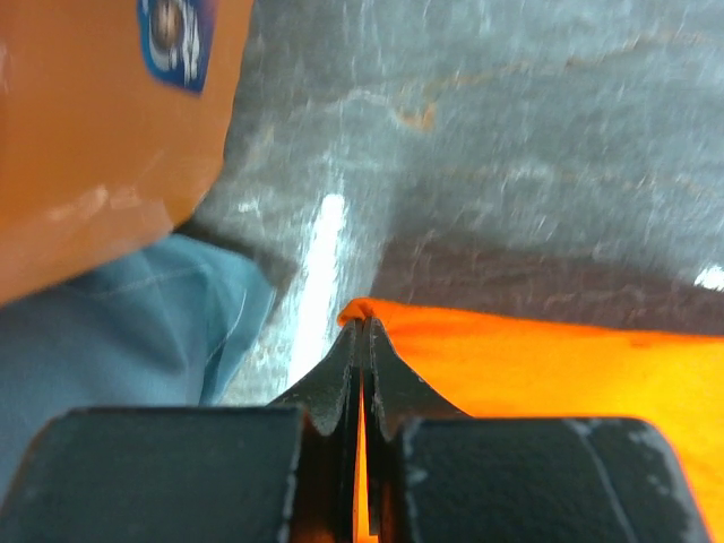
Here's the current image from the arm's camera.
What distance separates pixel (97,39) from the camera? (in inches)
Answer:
3.5 in
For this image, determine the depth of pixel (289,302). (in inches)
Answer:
9.0 in
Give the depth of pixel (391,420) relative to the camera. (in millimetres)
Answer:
67 mm
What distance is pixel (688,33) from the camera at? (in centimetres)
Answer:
18.7 cm
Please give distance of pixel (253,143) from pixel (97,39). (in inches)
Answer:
4.8 in
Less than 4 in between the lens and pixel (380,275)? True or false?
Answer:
False
